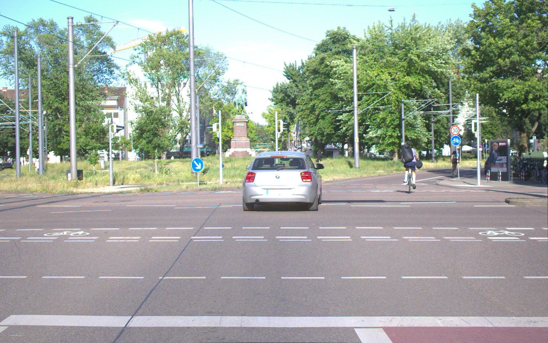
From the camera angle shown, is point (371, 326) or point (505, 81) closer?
point (371, 326)

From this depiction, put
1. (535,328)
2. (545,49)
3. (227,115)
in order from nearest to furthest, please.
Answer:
(535,328), (227,115), (545,49)

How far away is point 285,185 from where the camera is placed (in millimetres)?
21829

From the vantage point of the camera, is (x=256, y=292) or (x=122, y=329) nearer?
(x=122, y=329)

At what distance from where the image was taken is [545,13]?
54.7 metres

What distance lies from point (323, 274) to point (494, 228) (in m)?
6.82

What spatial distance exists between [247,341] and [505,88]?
49.3 metres

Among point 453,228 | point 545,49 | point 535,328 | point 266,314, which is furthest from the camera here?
point 545,49

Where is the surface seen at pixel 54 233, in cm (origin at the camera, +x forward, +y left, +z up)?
(1704, 379, -114)

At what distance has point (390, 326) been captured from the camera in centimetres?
852

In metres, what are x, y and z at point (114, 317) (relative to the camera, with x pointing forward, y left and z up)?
(8.77, 1.41, -1.33)

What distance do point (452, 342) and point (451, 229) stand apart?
1021 cm

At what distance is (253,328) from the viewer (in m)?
8.42

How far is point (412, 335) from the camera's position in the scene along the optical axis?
26.6 ft

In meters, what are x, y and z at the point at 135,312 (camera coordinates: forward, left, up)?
(8.99, 1.25, -1.32)

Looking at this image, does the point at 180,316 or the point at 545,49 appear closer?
the point at 180,316

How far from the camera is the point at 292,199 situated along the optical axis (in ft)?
71.7

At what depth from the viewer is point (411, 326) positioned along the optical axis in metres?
8.53

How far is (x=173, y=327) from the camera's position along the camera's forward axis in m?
8.37

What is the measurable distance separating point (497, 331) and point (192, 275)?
14.7 ft

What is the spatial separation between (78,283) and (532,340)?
5229 millimetres

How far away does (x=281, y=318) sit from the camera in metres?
8.80

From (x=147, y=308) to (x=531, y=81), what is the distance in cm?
4822
